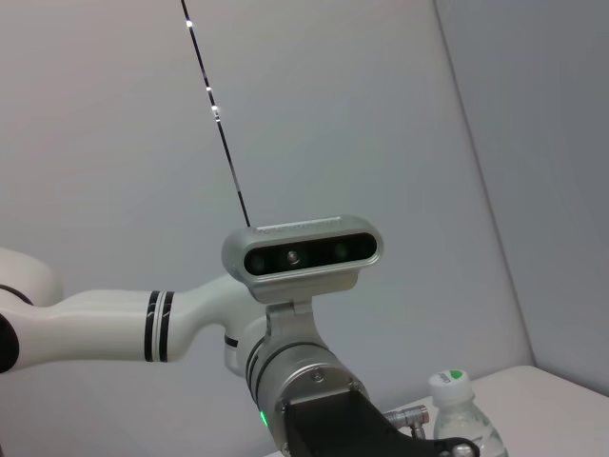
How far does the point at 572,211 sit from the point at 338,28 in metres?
0.414

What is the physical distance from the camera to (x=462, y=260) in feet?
2.950

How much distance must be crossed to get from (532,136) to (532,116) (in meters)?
0.027

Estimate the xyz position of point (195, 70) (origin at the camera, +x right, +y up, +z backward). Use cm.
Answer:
(-16.2, 22.3, -81.4)

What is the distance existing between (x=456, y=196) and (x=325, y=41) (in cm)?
30.5

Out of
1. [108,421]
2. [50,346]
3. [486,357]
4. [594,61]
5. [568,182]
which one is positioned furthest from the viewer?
[486,357]

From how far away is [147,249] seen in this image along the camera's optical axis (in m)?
0.817

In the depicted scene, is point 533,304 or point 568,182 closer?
point 568,182

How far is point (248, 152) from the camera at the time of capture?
0.840 metres

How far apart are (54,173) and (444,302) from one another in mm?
597

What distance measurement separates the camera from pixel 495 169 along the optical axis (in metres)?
0.852

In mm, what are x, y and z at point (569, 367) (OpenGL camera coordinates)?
(364, -195, -820)

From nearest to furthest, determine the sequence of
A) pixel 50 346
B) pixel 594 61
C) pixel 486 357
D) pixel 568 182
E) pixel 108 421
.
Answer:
1. pixel 50 346
2. pixel 594 61
3. pixel 568 182
4. pixel 108 421
5. pixel 486 357

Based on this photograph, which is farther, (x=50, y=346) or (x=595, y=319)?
(x=595, y=319)

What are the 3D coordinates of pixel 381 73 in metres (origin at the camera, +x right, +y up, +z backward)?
(0.105, 0.233, -0.862)

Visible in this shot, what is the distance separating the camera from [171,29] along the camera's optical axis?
80.5 centimetres

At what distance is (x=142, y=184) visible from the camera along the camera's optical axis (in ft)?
2.658

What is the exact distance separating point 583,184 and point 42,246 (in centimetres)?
69.5

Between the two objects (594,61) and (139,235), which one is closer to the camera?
(594,61)

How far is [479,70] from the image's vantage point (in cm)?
81.6

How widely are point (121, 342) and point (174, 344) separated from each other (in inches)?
1.55

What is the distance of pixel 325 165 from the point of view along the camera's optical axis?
2.817 ft

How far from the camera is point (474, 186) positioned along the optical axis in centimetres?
89.4
